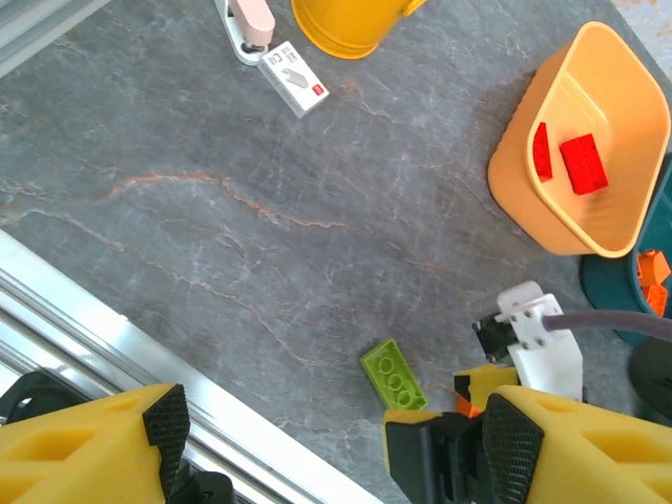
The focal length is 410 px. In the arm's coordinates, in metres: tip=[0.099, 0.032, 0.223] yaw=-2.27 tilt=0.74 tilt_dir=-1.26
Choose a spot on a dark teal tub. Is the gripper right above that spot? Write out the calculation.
Dark teal tub: at (610, 282)
Going straight down, the gripper lands at: (204, 348)
Error right in the image ≈ 0.397 m
Error up in the image ≈ 0.052 m
Image right, in the arm's axes = (cos(yaw), sin(yaw)) = (cos(-2.27), sin(-2.27)) = (-0.644, -0.765)
Image up, in the arm's axes = (-sin(yaw), cos(yaw)) = (0.765, -0.644)
Move = error right · image right + error up · image up = 0.397 · (-0.644, -0.765) + 0.052 · (0.765, -0.644) = (-0.216, -0.337) m
New position = tip + move = (0.099, 0.032) + (-0.216, -0.337) = (-0.117, -0.305) m
Length of the move = √((-0.216)² + (-0.337)²) = 0.400 m
Lined up (within 0.02 m)? 0.400 ≥ 0.02, so no
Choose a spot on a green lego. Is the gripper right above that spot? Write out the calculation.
Green lego: at (391, 375)
Going straight down, the gripper lands at: (204, 348)
Error right in the image ≈ 0.146 m
Error up in the image ≈ -0.026 m
Image right, in the arm's axes = (cos(yaw), sin(yaw)) = (cos(-2.27), sin(-2.27)) = (-0.644, -0.765)
Image up, in the arm's axes = (-sin(yaw), cos(yaw)) = (0.765, -0.644)
Move = error right · image right + error up · image up = 0.146 · (-0.644, -0.765) + (-0.026) · (0.765, -0.644) = (-0.114, -0.095) m
New position = tip + move = (0.099, 0.032) + (-0.114, -0.095) = (-0.015, -0.063) m
Length of the move = √((-0.114)² + (-0.095)²) = 0.148 m
Lined up (within 0.02 m)? 0.148 ≥ 0.02, so no
